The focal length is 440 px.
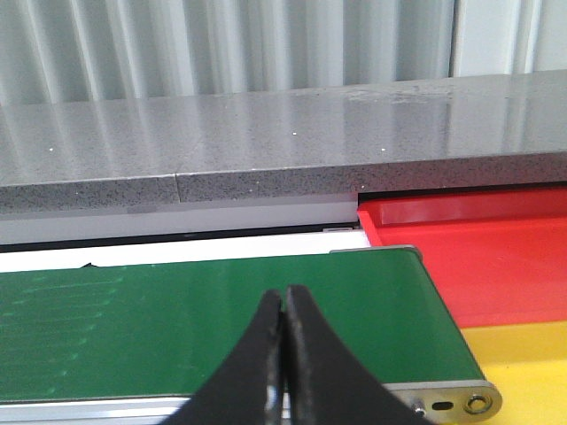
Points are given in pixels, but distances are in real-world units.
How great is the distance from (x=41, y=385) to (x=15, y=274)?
15.5 cm

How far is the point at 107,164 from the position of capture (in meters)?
0.584

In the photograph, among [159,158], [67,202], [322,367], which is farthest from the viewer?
[159,158]

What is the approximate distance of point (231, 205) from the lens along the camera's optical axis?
55.7 cm

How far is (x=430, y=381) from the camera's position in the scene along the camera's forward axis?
24.9 cm

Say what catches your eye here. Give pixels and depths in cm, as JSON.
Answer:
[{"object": "red tray", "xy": [477, 251], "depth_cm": 50.1}, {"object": "yellow tray", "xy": [523, 368], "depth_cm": 33.9}]

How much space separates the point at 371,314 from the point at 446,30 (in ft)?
3.140

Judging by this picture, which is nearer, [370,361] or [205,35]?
[370,361]

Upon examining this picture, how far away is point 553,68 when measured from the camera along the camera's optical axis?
1068 mm

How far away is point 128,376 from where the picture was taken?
0.877ft

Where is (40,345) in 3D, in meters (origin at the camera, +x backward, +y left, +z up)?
(-0.298, 0.163, -0.097)

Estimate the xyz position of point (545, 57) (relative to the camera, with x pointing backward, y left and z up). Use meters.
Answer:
(-1.058, -0.637, 0.348)

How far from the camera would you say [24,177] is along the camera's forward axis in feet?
1.822

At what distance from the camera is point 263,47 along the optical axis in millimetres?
1084

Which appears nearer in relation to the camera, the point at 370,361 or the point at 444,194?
the point at 370,361

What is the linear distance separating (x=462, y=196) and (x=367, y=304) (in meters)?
0.298

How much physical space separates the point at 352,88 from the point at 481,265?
2.131 feet

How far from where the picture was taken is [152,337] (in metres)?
0.298
